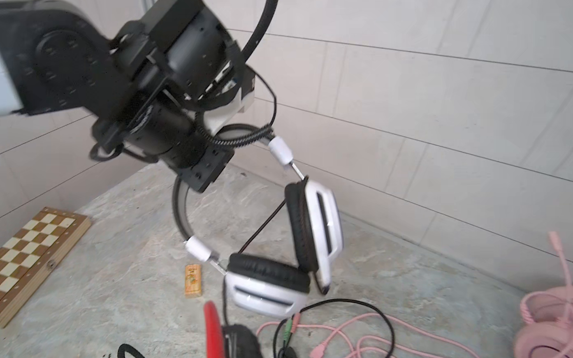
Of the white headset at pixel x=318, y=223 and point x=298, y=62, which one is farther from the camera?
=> It would be point x=298, y=62.
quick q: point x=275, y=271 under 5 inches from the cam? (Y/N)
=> N
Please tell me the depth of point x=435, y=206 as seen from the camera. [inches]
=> 23.9 inches from the camera.
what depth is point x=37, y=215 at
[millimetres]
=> Maybe 529 millimetres.
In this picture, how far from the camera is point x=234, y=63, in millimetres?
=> It's about 252 millimetres away.
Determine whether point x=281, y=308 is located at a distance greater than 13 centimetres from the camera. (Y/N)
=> Y
